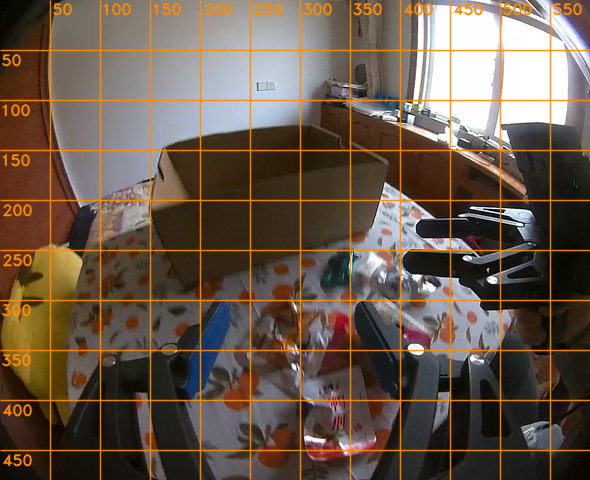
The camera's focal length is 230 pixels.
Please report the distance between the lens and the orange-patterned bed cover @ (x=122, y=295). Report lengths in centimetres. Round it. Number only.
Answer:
24
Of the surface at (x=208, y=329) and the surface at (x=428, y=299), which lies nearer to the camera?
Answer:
surface at (x=208, y=329)
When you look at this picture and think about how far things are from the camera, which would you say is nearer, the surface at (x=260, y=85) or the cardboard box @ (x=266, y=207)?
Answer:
cardboard box @ (x=266, y=207)
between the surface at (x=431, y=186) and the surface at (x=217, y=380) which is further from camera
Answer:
surface at (x=431, y=186)
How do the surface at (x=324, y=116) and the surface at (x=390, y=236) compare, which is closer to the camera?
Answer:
surface at (x=390, y=236)
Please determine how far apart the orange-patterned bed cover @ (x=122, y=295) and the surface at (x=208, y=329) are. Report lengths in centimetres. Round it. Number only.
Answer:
26
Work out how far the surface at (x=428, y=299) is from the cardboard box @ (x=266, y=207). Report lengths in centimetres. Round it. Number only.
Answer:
24
